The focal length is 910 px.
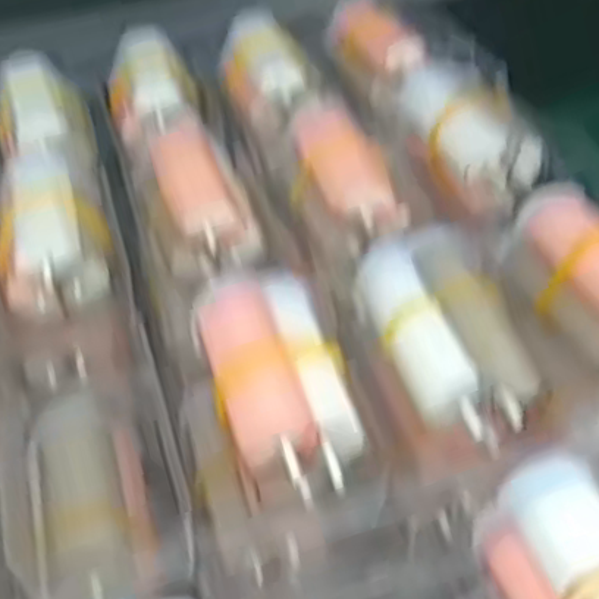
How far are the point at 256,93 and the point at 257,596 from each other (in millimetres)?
220

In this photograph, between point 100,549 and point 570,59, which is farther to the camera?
point 570,59

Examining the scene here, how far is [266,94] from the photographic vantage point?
0.393 metres

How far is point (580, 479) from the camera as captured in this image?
0.696 ft

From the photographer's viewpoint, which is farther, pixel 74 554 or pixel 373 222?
pixel 373 222

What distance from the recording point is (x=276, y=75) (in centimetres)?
39.3

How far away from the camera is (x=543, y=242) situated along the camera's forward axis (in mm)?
287

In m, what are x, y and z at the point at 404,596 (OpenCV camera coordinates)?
(0.031, 0.089, 0.268)

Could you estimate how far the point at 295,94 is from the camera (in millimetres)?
390

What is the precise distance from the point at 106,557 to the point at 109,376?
0.090 meters

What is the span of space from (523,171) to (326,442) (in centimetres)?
14.4

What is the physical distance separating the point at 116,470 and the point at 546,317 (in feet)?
0.461

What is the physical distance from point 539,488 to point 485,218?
143 millimetres

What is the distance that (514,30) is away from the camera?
159.6 cm

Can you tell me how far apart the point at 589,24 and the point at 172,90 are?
1321 millimetres

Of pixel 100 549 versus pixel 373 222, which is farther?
pixel 373 222

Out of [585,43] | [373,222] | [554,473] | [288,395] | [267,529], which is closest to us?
[554,473]

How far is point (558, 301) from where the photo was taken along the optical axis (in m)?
0.277

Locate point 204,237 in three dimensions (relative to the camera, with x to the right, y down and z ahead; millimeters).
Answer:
(-32, -21, 311)

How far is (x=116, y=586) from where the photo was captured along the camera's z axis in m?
0.249

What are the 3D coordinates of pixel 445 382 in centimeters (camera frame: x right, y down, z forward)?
(4.0, 2.3, 24.9)

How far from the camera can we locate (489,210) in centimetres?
33.3

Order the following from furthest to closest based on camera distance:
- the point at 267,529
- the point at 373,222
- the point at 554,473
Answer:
the point at 373,222
the point at 267,529
the point at 554,473
